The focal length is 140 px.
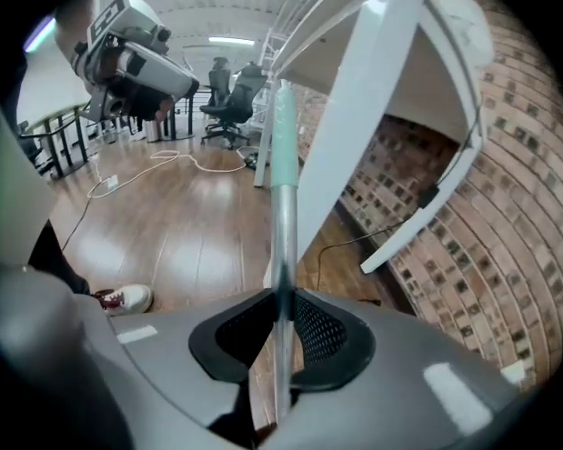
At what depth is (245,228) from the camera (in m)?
0.658

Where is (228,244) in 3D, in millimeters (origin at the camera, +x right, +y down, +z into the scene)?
(-229, 83, 572)

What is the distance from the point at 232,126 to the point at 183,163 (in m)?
1.038

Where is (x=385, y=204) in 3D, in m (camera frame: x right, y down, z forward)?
(0.532, -0.106, 0.601)

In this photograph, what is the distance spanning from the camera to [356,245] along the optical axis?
0.762m

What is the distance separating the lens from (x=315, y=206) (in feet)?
0.664

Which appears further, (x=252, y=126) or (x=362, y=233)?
(x=252, y=126)

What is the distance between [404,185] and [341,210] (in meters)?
0.445

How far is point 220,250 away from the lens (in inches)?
21.17

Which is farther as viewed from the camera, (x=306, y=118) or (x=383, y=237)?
(x=306, y=118)

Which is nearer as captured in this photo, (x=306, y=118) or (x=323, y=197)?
(x=323, y=197)

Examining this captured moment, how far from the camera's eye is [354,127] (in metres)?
0.126

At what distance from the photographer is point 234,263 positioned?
51.6 cm

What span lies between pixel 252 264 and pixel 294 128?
1.662 feet

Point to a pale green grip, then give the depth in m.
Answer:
(284, 148), 0.103 m

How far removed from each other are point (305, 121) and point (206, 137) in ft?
3.989

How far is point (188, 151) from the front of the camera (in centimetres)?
121.1

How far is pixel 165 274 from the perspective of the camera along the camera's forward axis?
0.400 metres
